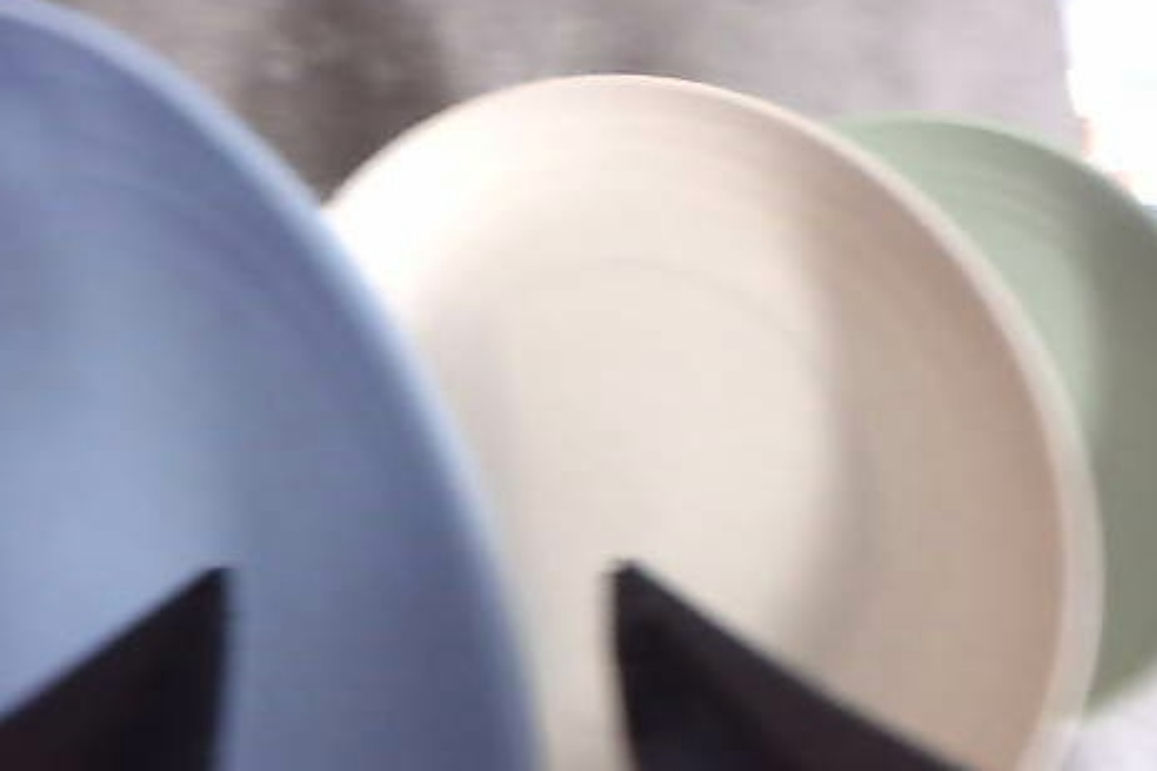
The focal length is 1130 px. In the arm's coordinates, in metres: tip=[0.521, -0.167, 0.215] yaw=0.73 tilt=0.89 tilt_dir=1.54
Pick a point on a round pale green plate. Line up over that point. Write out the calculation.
Round pale green plate: at (1110, 294)
Spot straight below the gripper: (38, 650)
Error right in the image ~ 0.274 m
Error up in the image ~ 0.098 m
Image right, in the arm's axes = (cos(yaw), sin(yaw)) = (cos(0.73), sin(0.73)) = (0.745, 0.667)
Image up, in the arm's axes = (-sin(yaw), cos(yaw)) = (-0.667, 0.745)
Move = error right * image right + error up * image up = 0.274 * (0.745, 0.667) + 0.098 * (-0.667, 0.745) = (0.139, 0.256) m
New position = tip + move = (0.521, -0.167) + (0.139, 0.256) = (0.660, 0.089) m
Length of the move = sqrt(0.139**2 + 0.256**2) = 0.291 m
Lined up before the move (within 0.02 m)? 0.291 >= 0.02, so no
